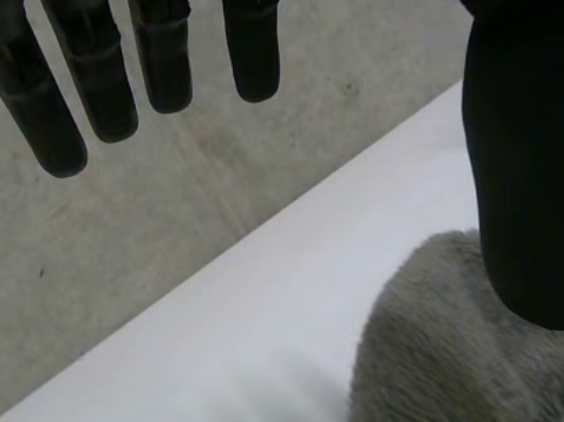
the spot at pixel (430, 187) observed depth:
18.4 inches
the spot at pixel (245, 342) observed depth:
15.5 inches
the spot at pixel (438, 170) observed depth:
19.4 inches
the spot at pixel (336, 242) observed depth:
18.5 inches
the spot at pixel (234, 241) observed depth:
25.4 inches
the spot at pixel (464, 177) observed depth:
17.6 inches
